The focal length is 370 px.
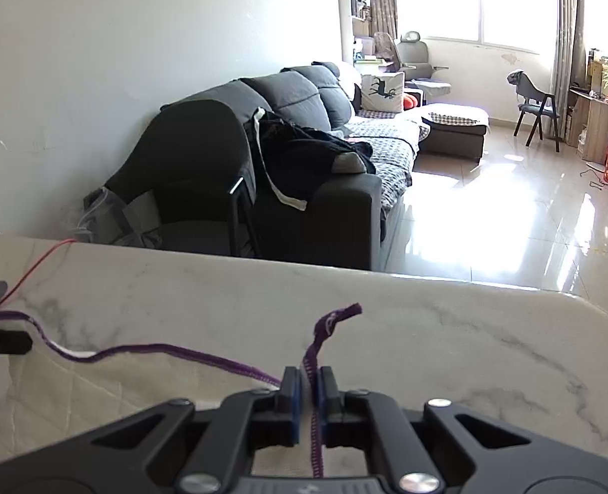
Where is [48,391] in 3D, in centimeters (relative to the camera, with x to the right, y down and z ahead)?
(-22.0, 11.6, 24.5)

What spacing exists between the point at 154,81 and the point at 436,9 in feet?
12.96

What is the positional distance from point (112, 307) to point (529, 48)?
4869 millimetres

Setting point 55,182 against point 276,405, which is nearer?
point 276,405

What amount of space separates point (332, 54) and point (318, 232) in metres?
2.79

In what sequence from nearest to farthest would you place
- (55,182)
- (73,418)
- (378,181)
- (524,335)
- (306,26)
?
(73,418) < (524,335) < (55,182) < (378,181) < (306,26)

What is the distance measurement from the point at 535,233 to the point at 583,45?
130.50 inches

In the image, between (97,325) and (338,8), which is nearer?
(97,325)

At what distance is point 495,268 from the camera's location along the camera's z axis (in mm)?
1597

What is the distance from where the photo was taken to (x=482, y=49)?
11.870 ft

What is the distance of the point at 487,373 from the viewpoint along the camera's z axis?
233 millimetres

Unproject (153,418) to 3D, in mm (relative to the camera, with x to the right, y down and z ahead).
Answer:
(-34, 38, 72)

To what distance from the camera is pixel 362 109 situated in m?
2.89

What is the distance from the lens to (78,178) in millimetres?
976

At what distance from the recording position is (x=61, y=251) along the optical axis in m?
0.46

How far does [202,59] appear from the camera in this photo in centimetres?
148.0

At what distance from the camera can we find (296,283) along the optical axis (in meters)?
0.35

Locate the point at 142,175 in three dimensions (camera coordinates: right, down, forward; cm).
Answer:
(-49.5, -22.9, 106.1)

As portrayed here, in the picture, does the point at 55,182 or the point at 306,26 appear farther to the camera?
the point at 306,26

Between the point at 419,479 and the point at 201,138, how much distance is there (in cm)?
107.4

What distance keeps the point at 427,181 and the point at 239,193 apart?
6.491ft

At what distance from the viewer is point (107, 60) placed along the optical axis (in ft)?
3.26

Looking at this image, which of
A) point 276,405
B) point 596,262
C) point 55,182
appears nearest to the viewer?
point 276,405
